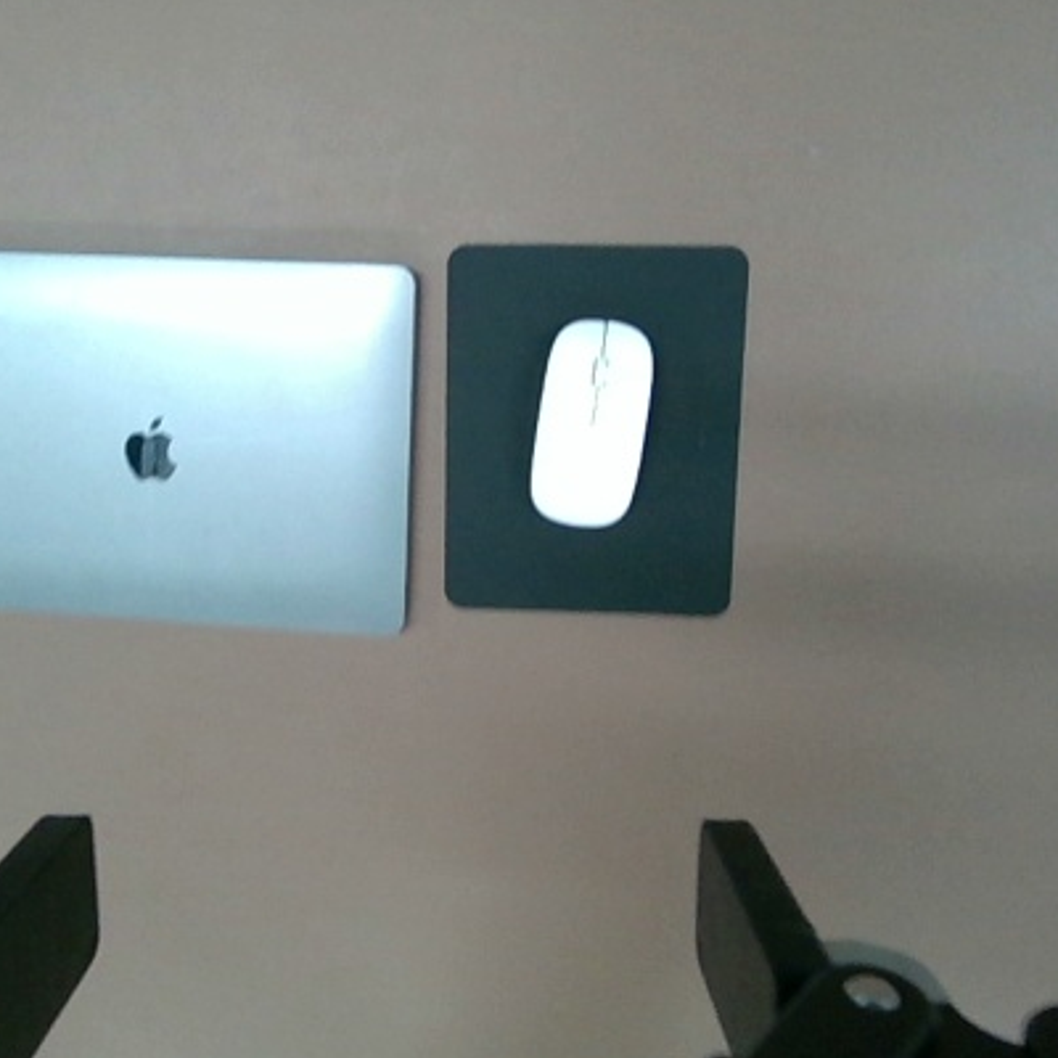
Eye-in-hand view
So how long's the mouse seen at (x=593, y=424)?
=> 115 millimetres.
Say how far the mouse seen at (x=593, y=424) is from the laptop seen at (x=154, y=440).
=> 251 millimetres.
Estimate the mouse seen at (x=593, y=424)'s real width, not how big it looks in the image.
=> 61 millimetres.
